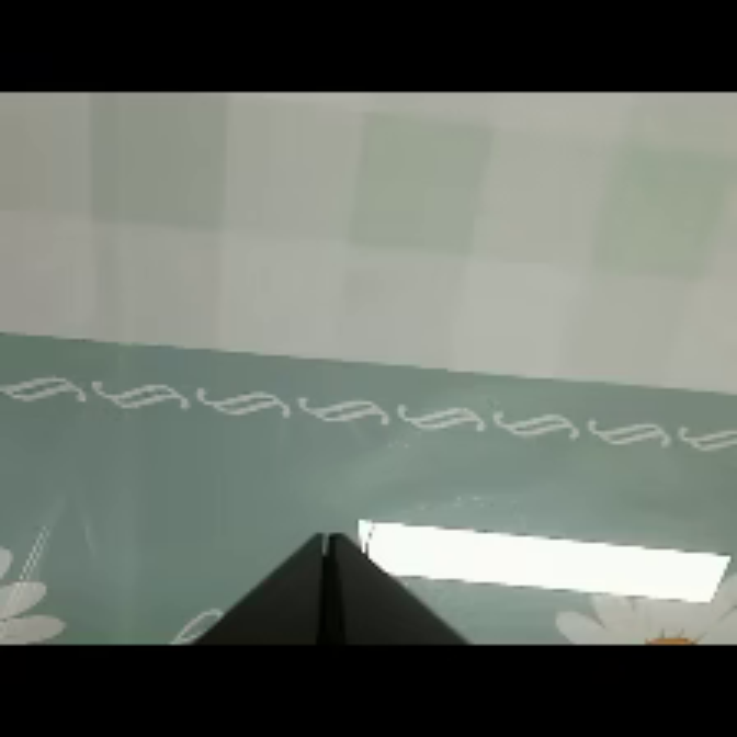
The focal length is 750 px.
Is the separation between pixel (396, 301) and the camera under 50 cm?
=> Yep
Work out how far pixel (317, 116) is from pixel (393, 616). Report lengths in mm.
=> 163 mm
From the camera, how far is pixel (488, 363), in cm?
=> 28.0 cm
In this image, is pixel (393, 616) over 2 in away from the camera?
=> Yep
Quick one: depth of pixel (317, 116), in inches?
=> 9.3 in
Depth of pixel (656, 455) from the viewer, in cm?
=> 30.3 cm
